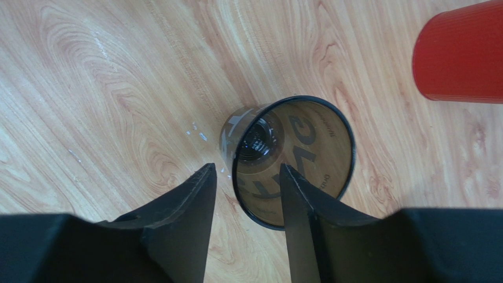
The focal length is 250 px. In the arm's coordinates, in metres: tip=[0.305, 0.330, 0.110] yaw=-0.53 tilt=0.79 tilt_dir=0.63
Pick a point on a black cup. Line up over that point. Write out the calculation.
Black cup: at (292, 132)
Spot straight below the gripper: (211, 143)
Gap right in the picture ≈ 0.066 m
Gap up in the picture ≈ 0.011 m
Picture right, in the arm's axes = (cos(yaw), sin(yaw)) = (cos(-0.53), sin(-0.53)) = (0.863, -0.506)
Picture up, in the arm's axes = (-sin(yaw), cos(yaw)) = (0.506, 0.863)
Move = gap right × picture right + gap up × picture up = 0.066 × (0.863, -0.506) + 0.011 × (0.506, 0.863) = (0.063, -0.024) m
New position = tip + move = (0.305, 0.330) + (0.063, -0.024) = (0.368, 0.306) m
Distance to move = √(0.063² + (-0.024)²) = 0.067 m
Lined up to begin with (within 0.02 m)? 0.067 ≥ 0.02, so no
